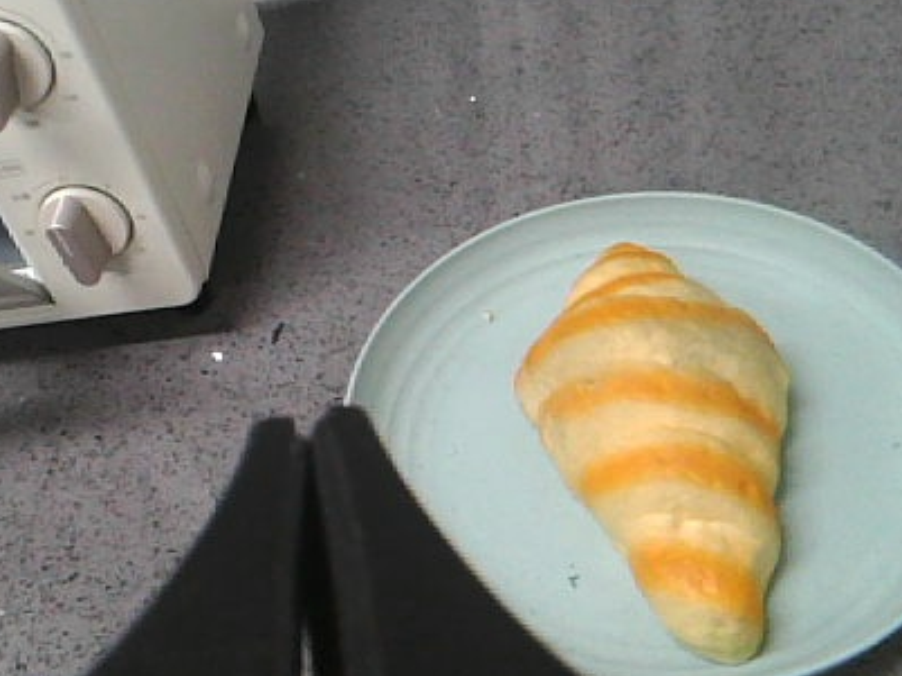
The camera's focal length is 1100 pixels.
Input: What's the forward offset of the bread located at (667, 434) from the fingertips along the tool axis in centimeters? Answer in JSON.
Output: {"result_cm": 18.4}
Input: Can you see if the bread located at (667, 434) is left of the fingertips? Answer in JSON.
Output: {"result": false}
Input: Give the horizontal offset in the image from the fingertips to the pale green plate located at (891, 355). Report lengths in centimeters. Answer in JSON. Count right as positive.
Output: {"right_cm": 19.4}
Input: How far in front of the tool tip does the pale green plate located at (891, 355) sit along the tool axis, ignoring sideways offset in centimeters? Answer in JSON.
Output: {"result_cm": 22.5}
